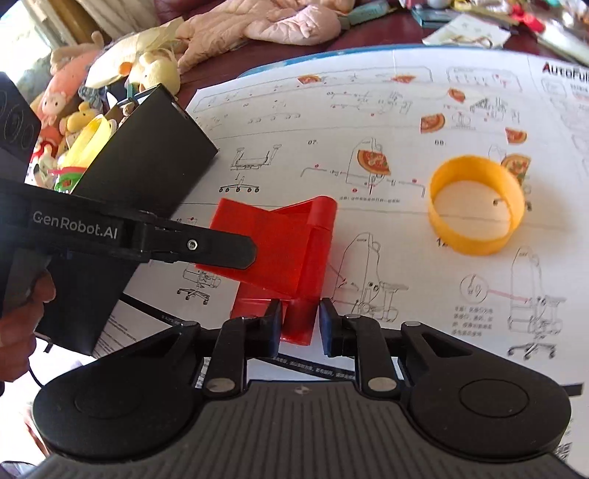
Question: the camera and the spot at pixel 257,19 less than 10 inches apart? Answer yes or no.
Answer: no

Question: Find the distance between the spot at pixel 328,104 and the camera.
Answer: 12.4 inches

Question: What's the z-distance of the spot at pixel 198,276 from the camera?
Answer: 9.6 inches

Question: Based on this photo, what's the distance between the spot at pixel 328,104 and the spot at pixel 488,180?
Answer: 8.4 inches

